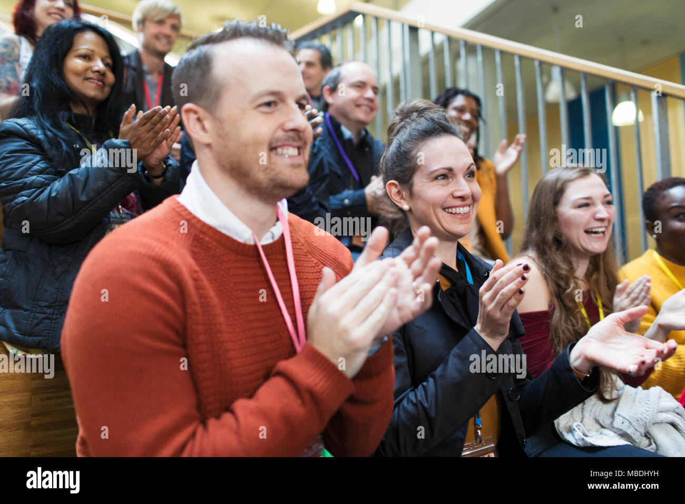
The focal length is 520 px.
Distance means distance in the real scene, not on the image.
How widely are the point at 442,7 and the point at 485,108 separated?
2576 mm

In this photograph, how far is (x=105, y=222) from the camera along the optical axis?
68.5 inches

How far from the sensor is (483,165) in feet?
10.3

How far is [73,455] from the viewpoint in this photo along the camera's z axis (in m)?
1.67

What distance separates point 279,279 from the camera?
1072 millimetres

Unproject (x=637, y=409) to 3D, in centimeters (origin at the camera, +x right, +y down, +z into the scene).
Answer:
(101, 54, 177)

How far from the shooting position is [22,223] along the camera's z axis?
1606 mm

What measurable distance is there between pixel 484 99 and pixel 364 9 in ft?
4.29

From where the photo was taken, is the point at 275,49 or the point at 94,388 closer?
the point at 94,388

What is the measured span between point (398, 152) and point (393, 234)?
0.29 metres

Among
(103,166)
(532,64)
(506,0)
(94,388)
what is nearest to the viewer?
(94,388)

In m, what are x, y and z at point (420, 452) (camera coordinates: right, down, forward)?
(0.20, 0.51, 1.33)

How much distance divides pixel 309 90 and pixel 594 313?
234 cm

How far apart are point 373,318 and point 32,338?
3.91ft

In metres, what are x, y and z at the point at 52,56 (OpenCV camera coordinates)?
(-1.04, -0.70, 1.85)

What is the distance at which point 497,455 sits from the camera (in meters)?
1.55

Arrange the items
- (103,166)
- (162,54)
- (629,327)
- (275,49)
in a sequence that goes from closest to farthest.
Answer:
(275,49), (103,166), (629,327), (162,54)

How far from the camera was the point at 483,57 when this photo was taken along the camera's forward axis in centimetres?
533

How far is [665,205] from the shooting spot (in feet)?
8.08

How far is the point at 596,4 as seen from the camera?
5090 mm

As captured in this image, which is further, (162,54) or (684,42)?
(684,42)

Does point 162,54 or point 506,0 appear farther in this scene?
point 506,0

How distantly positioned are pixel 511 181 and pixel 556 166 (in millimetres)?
7151
